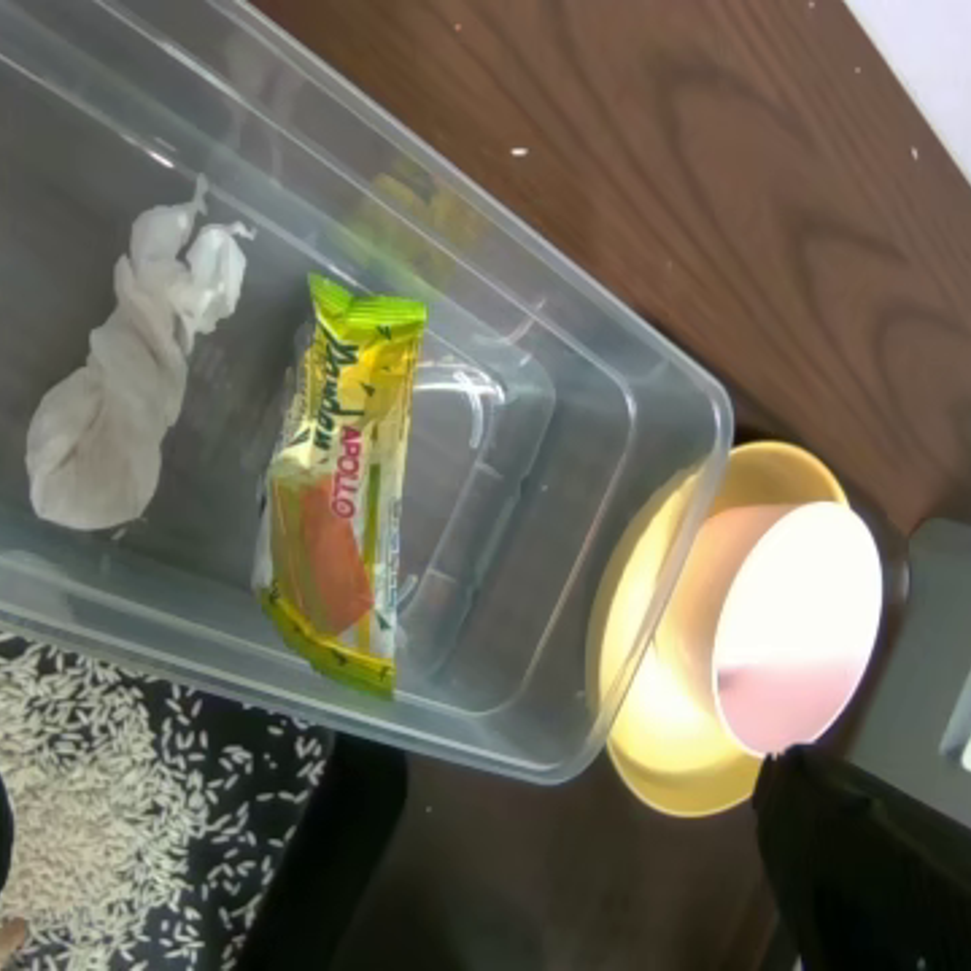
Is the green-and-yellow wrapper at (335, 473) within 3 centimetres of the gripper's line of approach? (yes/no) no
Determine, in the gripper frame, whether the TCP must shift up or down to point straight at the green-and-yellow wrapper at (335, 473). down
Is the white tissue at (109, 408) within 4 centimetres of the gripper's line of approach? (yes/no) no
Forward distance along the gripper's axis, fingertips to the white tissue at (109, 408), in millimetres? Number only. 161
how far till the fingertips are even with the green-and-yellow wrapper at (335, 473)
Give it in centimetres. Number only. 16.5
